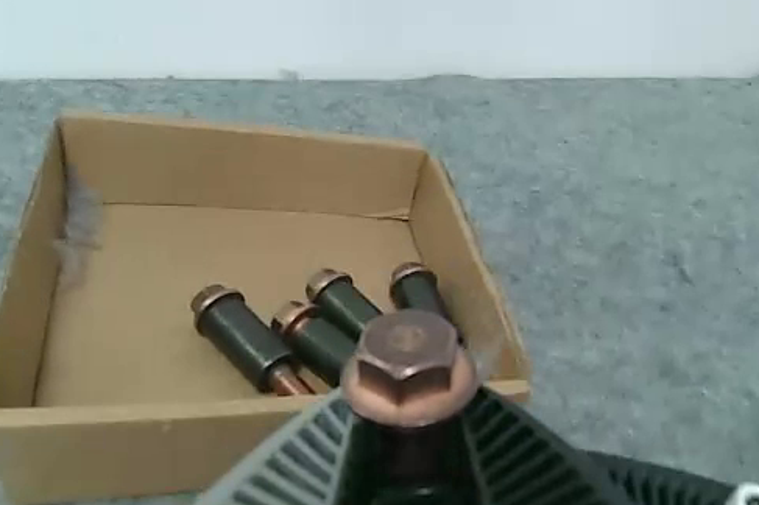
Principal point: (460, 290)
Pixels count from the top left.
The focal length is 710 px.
Question: Along the camera axes (x right, y up, z backward), how far is the copper bolt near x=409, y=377 from the camera in each direction? Give signed values in centimetres.
Answer: [-0.9, -1.3, -11.2]

